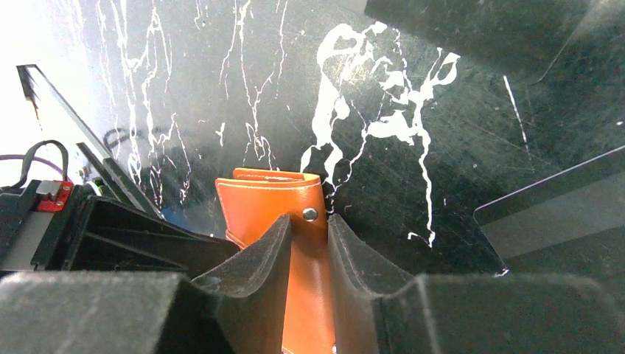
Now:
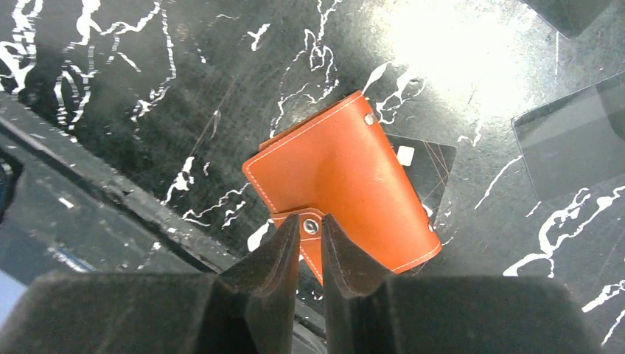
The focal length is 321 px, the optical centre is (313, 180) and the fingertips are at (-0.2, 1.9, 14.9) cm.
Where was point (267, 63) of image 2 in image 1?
[231, 156]
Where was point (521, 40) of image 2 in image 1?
[450, 97]
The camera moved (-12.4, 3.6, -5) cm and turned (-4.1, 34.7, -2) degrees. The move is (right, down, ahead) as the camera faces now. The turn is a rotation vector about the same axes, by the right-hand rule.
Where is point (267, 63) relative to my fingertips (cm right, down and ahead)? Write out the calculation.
Same point in image 1: (231, 156)
Lens distortion: small
Corrected for the turn = (231, 156) rotated by (4.1, -34.7, 2) degrees = (-58, 106)
Shift in x = -58 − 267 = -325 px
Pixels from centre = -58 − 313 = -371 px
Depth = (focal length × move right − pixels from centre × move ahead) / shift = (321 × (-12.4) − (-371) × (-5)) / (-325) = (-3980.4 − 1855) / (-325) = -5835.4 / (-325) = 18.0 cm
Right of the camera = (x − centre x) × depth / focal length = (267 − 313) × 18.0 / 321 = -2.6 cm
Down from the camera = (y − centre y) × depth / focal length = (63 − 180) × 18.0 / 321 = -6.6 cm
Offset = (right, down, depth) − fingertips = (-2.6, -6.6, 18.0) − (-0.2, 1.9, 14.9) = (-2.4, -8.5, 3.1) cm
Between the fingers? no
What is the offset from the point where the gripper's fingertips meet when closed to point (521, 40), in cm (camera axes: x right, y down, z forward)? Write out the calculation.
Same point in image 1: (450, 97)
Lens distortion: small
Corrected for the turn = (450, 97) rotated by (4.1, -34.7, 2) degrees = (251, 79)
Shift in x = 251 − 521 = -270 px
Pixels from centre = 251 − 313 = -62 px
Depth = (focal length × move right − pixels from centre × move ahead) / shift = (321 × (-12.4) − (-62) × (-5)) / (-270) = (-3980.4 − 310) / (-270) = -4290.4 / (-270) = 15.9 cm
Right of the camera ≈ 10.5 cm
Down from the camera ≈ -7.0 cm
Offset = (right, down, depth) − fingertips = (10.5, -7.0, 15.9) − (-0.2, 1.9, 14.9) = (10.7, -8.9, 1.0) cm
Between the fingers? no
